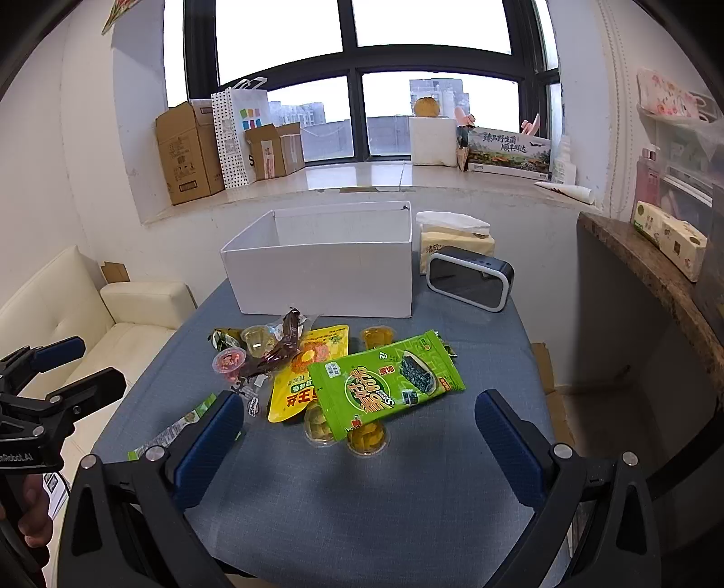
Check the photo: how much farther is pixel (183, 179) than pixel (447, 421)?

Approximately 55.2cm.

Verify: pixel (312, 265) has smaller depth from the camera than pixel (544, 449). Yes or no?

No.

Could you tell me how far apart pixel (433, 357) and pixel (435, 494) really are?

Approximately 14.2cm.

